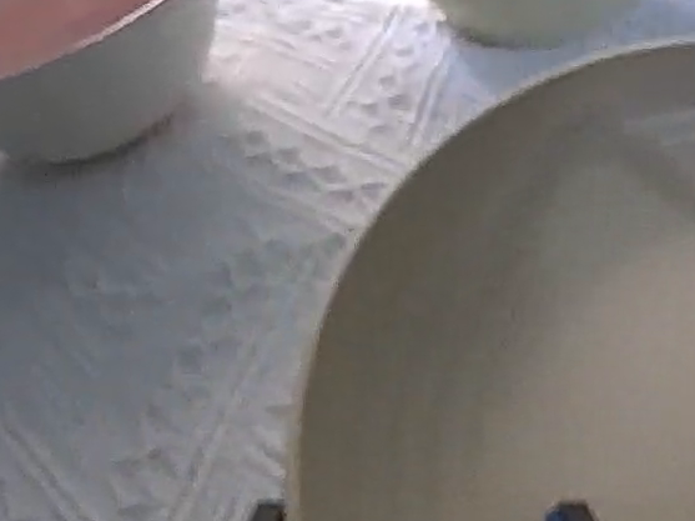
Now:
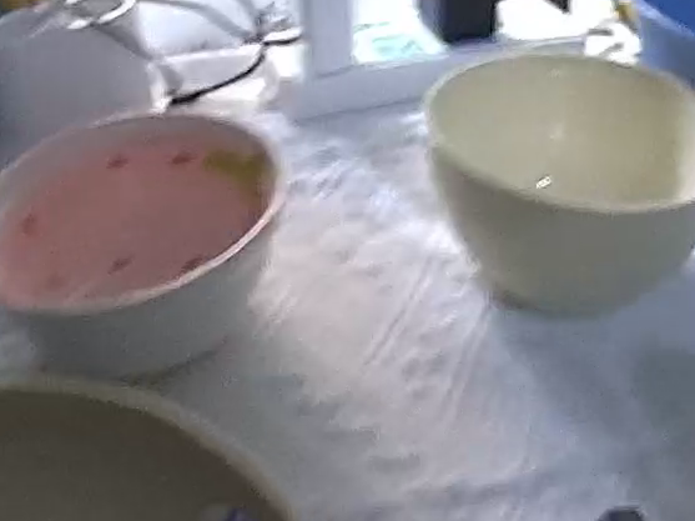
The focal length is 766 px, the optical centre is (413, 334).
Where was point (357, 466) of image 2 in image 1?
[319, 200]
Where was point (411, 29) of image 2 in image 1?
out of view
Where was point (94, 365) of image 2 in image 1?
[46, 148]
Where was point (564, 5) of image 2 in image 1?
out of view
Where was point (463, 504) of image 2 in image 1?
hidden
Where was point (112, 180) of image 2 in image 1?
out of view
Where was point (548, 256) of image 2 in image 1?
out of view
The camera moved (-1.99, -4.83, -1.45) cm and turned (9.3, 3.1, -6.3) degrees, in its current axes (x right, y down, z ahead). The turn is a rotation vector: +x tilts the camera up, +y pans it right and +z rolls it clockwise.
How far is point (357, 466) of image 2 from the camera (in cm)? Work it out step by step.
Same point in image 1: (319, 200)
Lens distortion: small
Corrected for the turn = (319, 200) rotated by (-9.3, -3.1, 6.3) degrees = (287, 313)
Shift in y = 313 - 466 = -153 px
Pixels from centre = 313 - 334 = -21 px
Depth = (focal length * move down - pixels from centre * move ahead) / shift = (766 * (-4.83) - (-21) * (-1.45)) / (-153) = (-3699.78 - 30.45) / (-153) = -3730.23 / (-153) = 24.4 cm
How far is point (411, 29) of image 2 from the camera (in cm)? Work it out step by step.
Same point in image 1: out of view, so can't triangulate
Depth ~ 42.3 cm
